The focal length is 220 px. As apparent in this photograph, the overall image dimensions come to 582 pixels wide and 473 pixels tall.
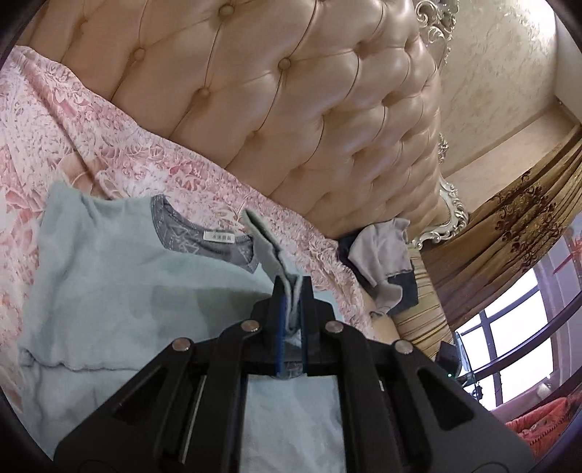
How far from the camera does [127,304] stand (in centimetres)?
14.7

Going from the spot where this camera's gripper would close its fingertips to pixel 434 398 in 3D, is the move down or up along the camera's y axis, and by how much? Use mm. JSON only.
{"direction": "down", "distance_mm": 22}

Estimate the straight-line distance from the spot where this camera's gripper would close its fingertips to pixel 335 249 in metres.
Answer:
0.620

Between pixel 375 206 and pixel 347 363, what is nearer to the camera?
pixel 347 363

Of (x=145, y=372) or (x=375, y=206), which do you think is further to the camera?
(x=375, y=206)

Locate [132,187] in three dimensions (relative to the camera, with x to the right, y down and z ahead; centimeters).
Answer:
(-19.1, -5.3, 21.5)

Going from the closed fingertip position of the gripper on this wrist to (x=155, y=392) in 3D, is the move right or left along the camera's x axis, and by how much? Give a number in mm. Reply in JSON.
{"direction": "left", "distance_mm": 46}

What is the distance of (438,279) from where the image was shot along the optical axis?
3.564 ft

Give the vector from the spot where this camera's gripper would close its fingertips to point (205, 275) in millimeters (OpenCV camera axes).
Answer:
(-91, 11, 91)

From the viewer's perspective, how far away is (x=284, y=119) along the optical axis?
0.412 meters

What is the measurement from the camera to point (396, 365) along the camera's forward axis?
0.197 feet

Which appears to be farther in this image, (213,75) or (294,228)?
(294,228)

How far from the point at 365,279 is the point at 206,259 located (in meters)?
0.603

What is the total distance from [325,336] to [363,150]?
558mm

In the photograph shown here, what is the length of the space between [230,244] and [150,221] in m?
0.105

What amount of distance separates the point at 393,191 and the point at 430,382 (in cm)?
74.6

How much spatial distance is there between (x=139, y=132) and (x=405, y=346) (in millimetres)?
408

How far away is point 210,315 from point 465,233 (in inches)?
52.95

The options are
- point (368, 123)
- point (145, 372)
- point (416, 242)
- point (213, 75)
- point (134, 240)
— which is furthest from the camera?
point (416, 242)

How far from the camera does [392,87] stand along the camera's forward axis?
39.7 cm

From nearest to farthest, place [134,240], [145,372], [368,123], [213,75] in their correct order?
[145,372], [134,240], [213,75], [368,123]

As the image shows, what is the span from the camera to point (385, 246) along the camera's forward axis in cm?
76.5

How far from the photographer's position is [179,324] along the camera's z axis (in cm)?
17.6

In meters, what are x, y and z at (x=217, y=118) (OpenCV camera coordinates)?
(-0.142, -0.219, 0.373)

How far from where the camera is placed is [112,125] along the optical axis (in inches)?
8.61

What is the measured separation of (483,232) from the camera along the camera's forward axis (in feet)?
3.079

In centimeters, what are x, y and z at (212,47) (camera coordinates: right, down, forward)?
(-12.9, -30.1, 25.4)
